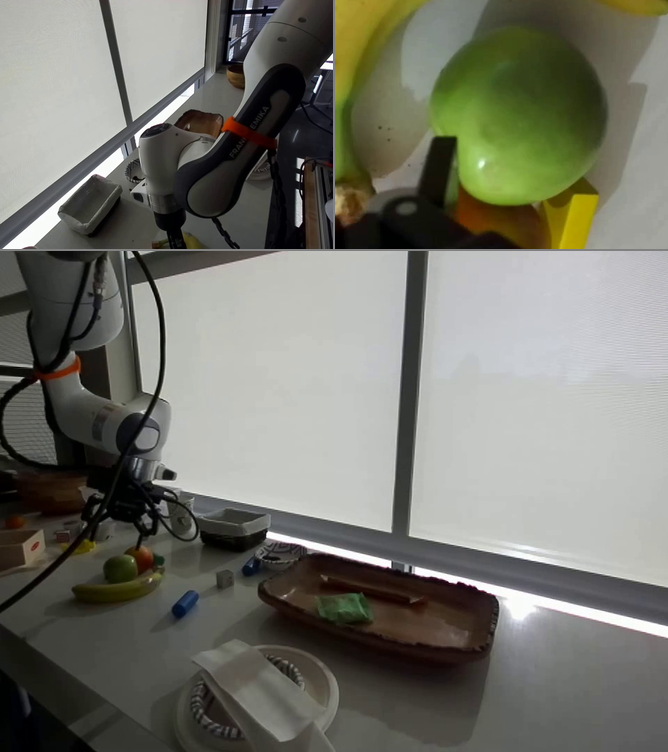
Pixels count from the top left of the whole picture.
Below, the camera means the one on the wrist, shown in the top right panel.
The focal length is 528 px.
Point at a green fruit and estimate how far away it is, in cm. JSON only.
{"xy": [520, 116], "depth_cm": 19.2}
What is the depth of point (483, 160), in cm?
19.4
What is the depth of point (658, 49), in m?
0.272
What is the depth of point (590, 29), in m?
0.256
